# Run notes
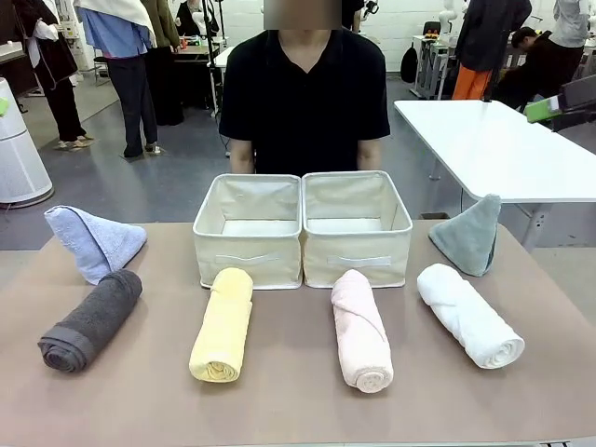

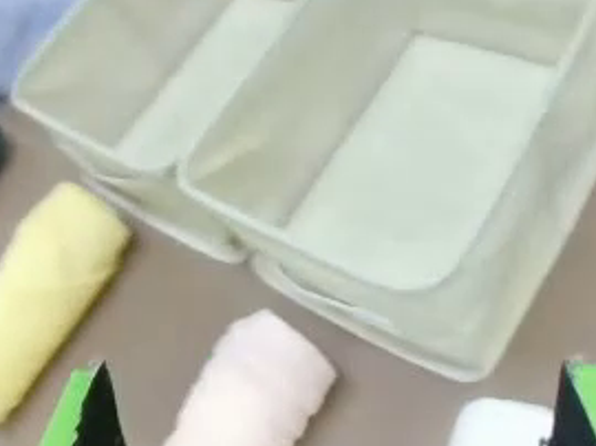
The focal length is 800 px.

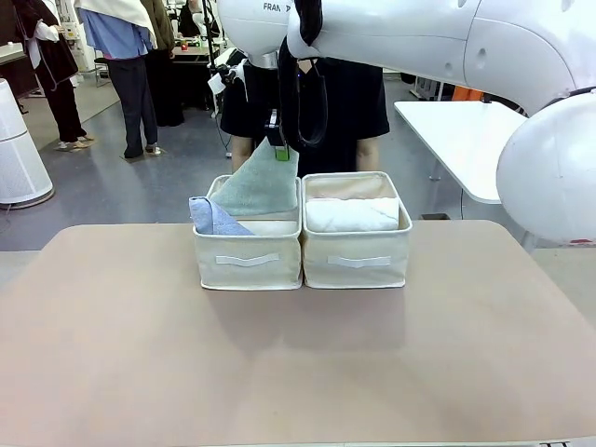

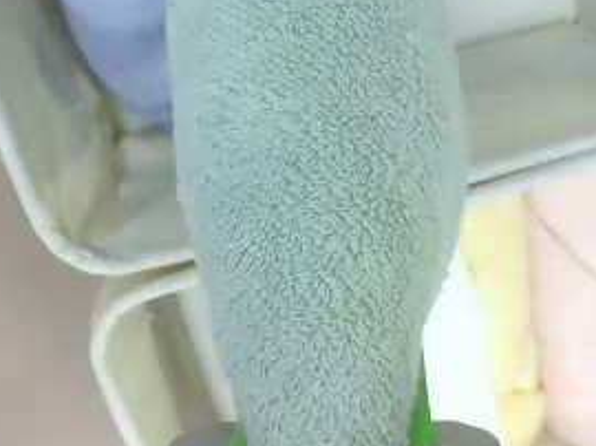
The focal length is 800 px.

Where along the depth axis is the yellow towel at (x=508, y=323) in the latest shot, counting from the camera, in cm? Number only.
39.8
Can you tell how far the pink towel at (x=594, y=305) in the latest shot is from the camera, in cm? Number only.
40.0
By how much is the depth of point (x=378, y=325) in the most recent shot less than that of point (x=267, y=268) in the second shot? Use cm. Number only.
53.1
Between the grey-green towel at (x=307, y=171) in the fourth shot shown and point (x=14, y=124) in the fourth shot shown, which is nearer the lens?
grey-green towel at (x=307, y=171) in the fourth shot shown
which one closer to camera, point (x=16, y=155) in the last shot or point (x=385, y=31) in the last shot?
point (x=385, y=31) in the last shot
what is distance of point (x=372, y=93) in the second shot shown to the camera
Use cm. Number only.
69.4
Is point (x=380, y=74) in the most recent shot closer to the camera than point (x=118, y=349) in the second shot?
yes
